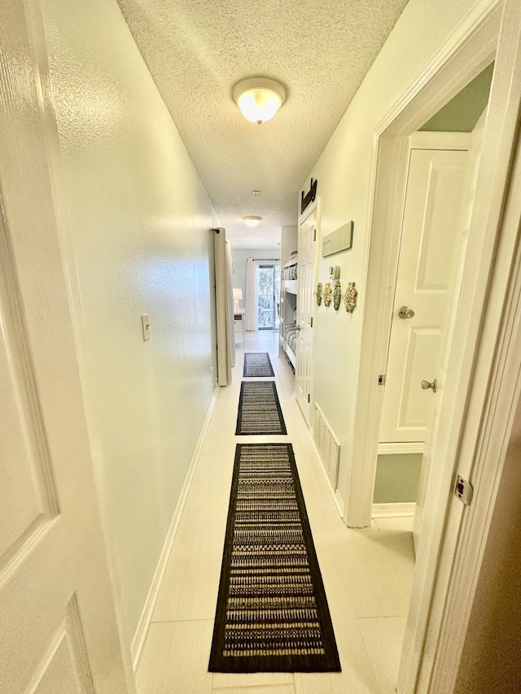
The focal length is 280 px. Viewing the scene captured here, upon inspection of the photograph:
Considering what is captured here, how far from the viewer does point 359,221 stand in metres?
1.46

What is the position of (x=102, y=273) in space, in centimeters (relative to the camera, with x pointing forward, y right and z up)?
(90, -52, 24)

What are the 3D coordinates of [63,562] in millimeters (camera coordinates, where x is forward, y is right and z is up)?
(528, -378, -413)

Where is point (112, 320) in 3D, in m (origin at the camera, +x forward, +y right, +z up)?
(0.96, -0.51, 0.09)

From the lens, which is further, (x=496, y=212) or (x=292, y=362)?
(x=292, y=362)

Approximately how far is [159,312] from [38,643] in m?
1.19

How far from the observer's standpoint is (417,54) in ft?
3.15

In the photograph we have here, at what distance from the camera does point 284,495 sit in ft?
6.31

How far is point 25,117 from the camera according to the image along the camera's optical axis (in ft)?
1.48

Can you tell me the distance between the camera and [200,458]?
2330 millimetres

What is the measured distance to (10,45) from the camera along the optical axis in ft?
1.38

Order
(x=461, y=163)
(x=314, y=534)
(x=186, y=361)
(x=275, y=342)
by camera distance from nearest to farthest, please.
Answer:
(x=461, y=163)
(x=314, y=534)
(x=186, y=361)
(x=275, y=342)

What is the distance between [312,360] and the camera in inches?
101

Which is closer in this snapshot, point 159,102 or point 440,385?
point 440,385

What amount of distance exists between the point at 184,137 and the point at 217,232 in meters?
1.55

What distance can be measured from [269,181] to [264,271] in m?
5.44

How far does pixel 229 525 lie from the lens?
1688mm

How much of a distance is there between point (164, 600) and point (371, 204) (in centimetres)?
210

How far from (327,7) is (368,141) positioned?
507 mm

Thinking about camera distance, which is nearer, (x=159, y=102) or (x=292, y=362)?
(x=159, y=102)

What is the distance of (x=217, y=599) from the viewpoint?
1.28 metres

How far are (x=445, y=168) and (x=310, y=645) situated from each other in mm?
2245

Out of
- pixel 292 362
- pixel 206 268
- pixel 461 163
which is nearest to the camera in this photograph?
pixel 461 163
